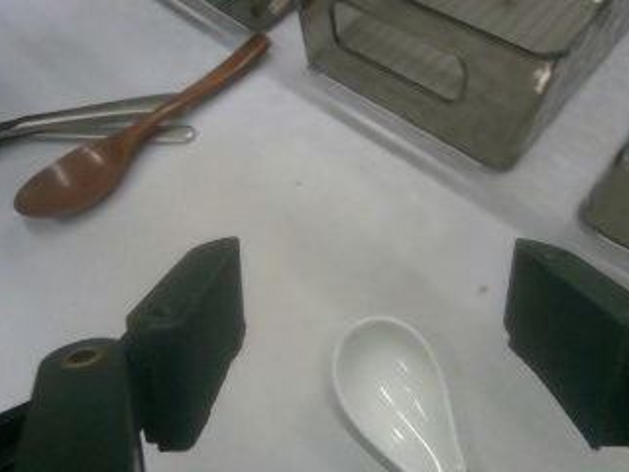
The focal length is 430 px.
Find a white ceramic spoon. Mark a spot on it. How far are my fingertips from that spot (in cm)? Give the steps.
Where the fingertips would meet: pixel (369, 261), depth ≈ 11.2 cm
White ceramic spoon: pixel (401, 394), depth ≈ 18.4 cm
Forward = object depth - fingertip depth = 18.4 - 11.2 = 7.2 cm
Right of the fingertips ≈ 2.0 cm
Down from the fingertips ≈ 6.1 cm
Distance = √(forward² + right² + down²) = √(7.2² + 2.0² + 6.1²) = 9.6 cm
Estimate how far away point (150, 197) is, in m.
0.25
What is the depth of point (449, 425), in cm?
17.6
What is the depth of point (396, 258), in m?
0.21
